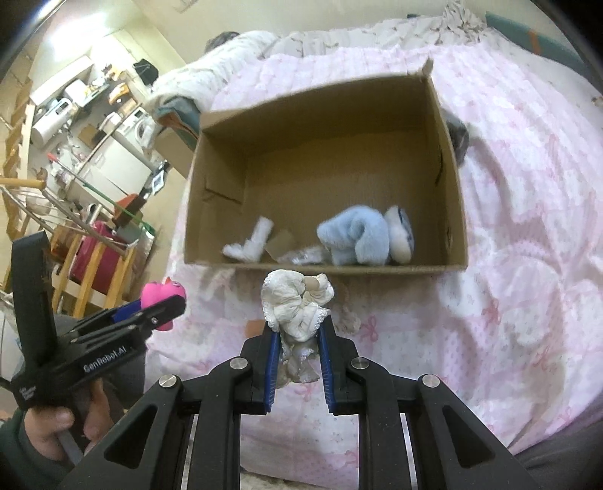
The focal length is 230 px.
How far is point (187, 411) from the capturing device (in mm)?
59

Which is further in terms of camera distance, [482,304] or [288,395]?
[288,395]

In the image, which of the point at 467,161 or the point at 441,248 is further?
the point at 467,161

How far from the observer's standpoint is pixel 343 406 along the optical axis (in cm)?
6.2

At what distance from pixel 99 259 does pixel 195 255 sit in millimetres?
1508

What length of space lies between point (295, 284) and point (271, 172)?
0.26 metres

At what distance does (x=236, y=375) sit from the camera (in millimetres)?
69

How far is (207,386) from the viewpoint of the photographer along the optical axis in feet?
0.20

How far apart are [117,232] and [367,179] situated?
1869mm

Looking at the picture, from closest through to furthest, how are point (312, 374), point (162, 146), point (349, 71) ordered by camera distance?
point (312, 374), point (349, 71), point (162, 146)

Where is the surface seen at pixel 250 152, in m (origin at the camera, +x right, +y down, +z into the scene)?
(-0.076, -0.167, 0.324)

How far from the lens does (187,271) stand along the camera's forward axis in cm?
34.5

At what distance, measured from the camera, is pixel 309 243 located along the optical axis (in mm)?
283

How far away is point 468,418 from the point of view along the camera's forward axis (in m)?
0.04

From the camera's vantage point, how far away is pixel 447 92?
1.016 ft

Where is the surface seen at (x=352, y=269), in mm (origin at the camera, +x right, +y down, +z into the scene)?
(39, 6, 170)

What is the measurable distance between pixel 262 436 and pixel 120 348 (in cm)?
16.4

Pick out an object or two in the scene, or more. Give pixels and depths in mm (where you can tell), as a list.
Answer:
- cream lace scrunchie [298, 305]
- light blue plush toy [358, 239]: 199 mm
- duck [164, 296]: 172 mm
- box [324, 113]: 227 mm
- pink patterned quilt [528, 245]
